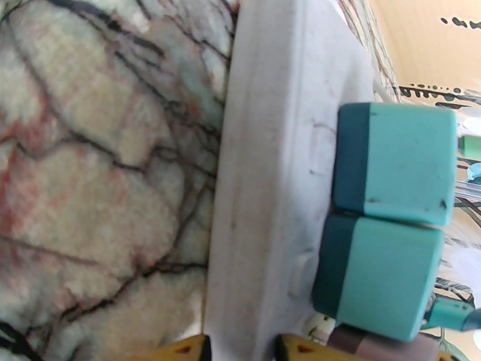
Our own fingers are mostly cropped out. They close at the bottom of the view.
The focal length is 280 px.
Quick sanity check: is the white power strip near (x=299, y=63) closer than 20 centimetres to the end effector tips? Yep
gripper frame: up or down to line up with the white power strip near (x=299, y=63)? Up
